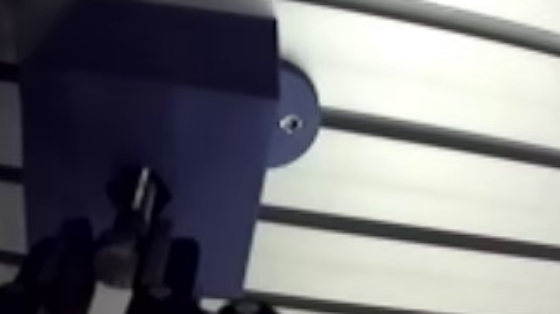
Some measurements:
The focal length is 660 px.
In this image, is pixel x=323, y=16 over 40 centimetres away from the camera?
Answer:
no
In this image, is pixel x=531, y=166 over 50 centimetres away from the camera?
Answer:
no
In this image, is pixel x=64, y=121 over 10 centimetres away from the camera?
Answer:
yes
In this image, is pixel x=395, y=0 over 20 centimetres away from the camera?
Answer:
yes
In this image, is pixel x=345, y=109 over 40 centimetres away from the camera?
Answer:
no
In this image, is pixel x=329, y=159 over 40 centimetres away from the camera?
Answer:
no
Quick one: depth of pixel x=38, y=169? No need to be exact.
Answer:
19 centimetres
